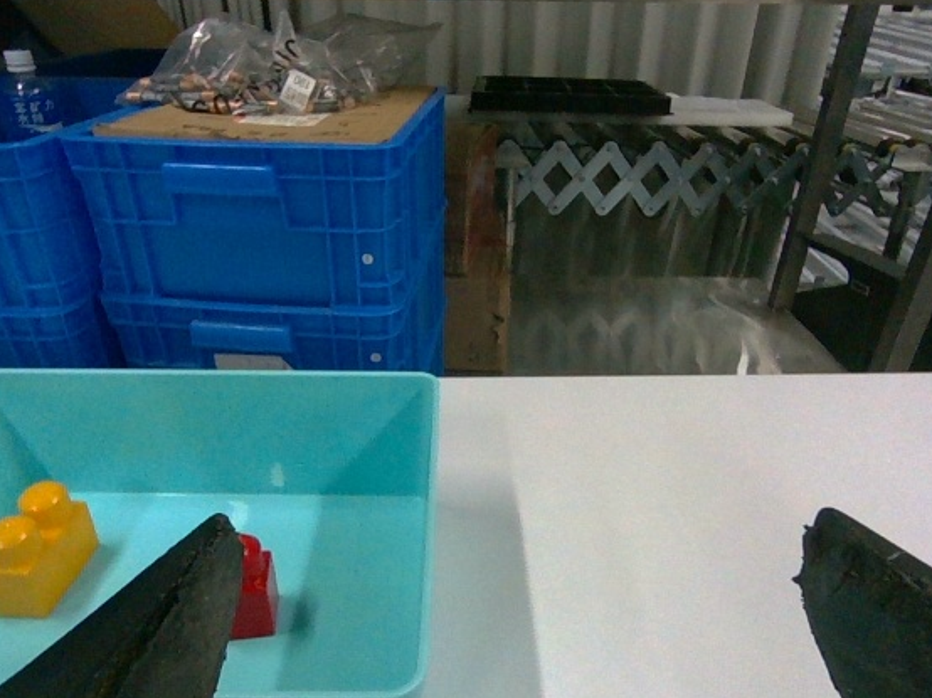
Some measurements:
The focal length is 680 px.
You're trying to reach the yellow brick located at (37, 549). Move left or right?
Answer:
left
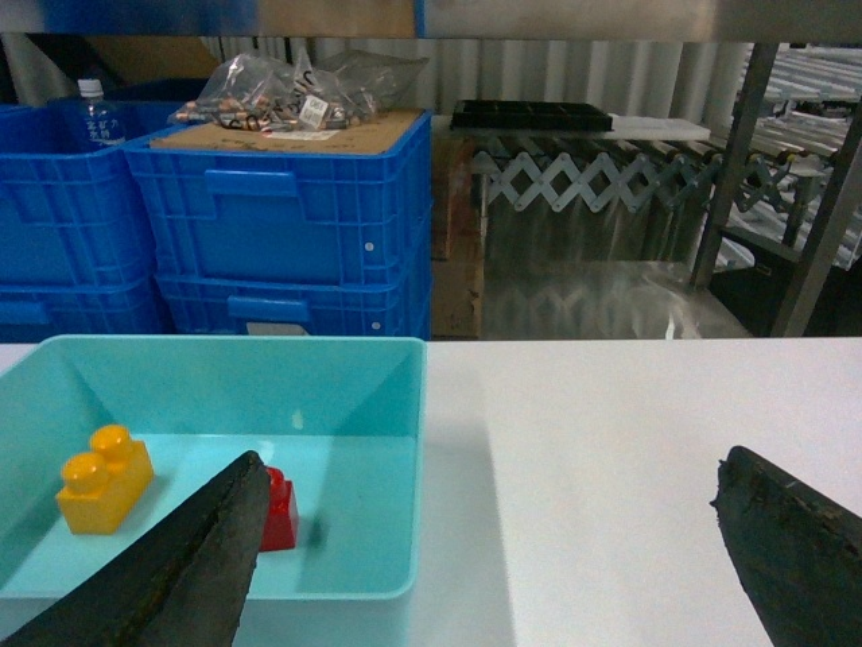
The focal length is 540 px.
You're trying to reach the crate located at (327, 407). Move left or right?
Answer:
left
